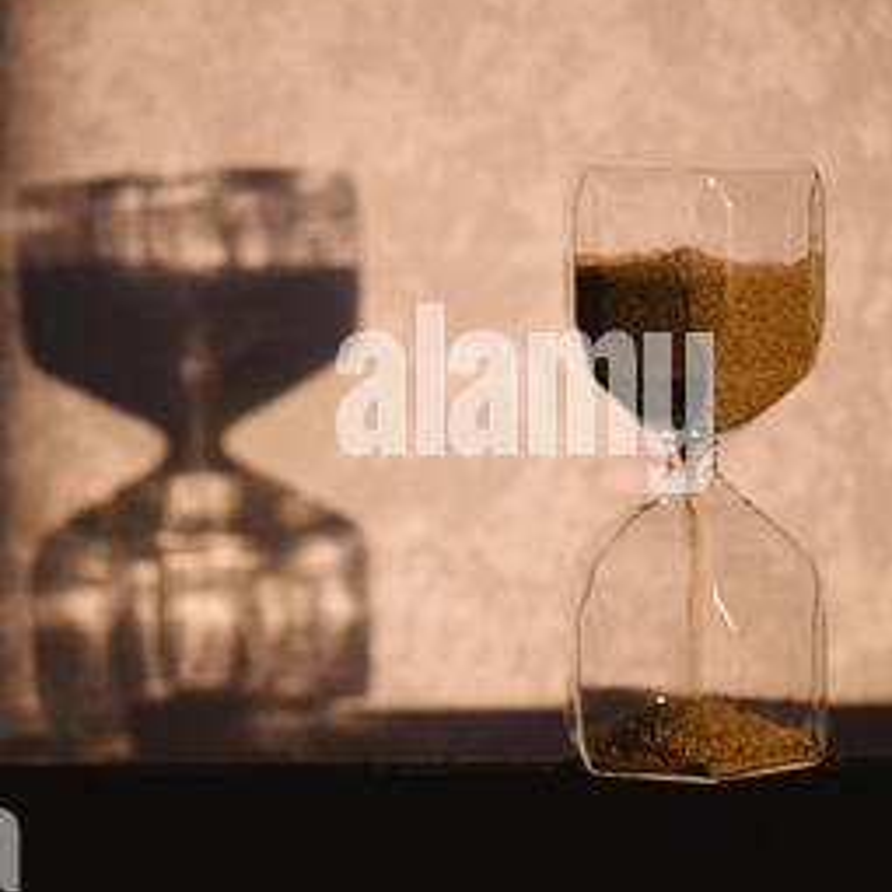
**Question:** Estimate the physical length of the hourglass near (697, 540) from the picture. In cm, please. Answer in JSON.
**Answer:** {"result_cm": 14.3}

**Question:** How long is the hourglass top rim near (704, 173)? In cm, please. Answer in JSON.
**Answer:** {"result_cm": 5.5}

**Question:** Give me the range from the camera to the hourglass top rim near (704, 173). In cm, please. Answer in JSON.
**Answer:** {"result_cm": 60.3}

